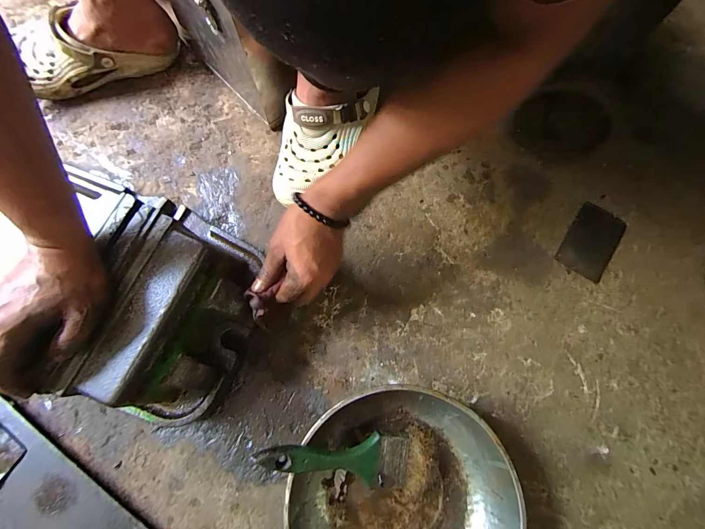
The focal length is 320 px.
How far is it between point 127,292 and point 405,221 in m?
0.361

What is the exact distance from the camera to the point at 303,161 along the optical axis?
1.498 ft

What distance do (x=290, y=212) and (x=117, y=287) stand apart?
185 millimetres

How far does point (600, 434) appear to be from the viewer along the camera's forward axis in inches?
16.24

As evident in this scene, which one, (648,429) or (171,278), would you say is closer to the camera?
(171,278)

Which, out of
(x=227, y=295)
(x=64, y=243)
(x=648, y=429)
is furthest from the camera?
(x=648, y=429)

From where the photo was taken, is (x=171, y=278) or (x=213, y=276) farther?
(x=213, y=276)

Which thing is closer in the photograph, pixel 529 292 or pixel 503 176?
pixel 529 292

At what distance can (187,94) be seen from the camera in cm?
54.6

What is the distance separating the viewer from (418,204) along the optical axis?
49.4cm

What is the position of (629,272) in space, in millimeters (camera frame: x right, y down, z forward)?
(407, 12, 471)

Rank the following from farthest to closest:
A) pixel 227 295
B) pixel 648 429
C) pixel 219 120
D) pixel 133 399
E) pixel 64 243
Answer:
1. pixel 219 120
2. pixel 648 429
3. pixel 227 295
4. pixel 133 399
5. pixel 64 243

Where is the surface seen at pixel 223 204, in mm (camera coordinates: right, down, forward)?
(-198, -92, 491)

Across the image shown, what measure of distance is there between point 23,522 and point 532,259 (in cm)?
73.8

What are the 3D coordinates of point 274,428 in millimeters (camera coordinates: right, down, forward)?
(-101, 211, 412)

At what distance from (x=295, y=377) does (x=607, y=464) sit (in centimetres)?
41.0

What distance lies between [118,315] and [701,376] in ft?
2.355

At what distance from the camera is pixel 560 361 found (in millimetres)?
437

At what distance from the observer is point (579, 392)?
42.8 cm

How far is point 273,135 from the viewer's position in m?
0.524

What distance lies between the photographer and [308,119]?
431 millimetres

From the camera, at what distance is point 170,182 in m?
0.502

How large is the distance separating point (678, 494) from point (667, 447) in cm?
5.1
